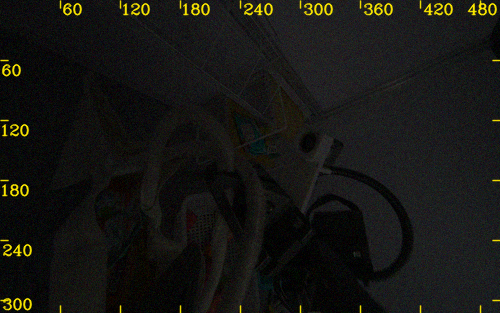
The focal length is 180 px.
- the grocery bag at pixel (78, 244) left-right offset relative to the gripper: left by 7 inches
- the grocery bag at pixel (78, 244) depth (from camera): 7 inches
